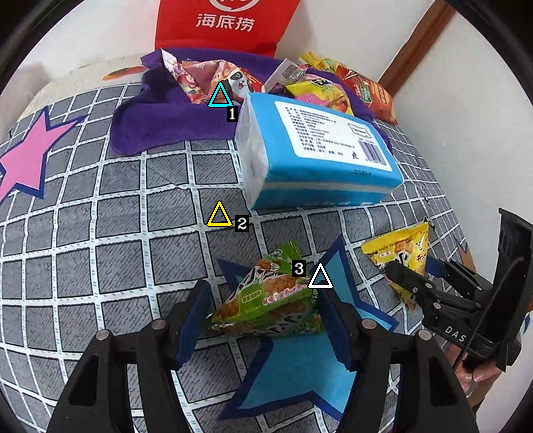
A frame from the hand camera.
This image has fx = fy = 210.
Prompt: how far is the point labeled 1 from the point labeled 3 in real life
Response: Estimated: 178 mm.

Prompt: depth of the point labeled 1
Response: Roughly 151 mm from the viewpoint.

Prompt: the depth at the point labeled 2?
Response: 150 mm, roughly.

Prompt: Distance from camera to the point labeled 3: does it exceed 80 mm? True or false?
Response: true

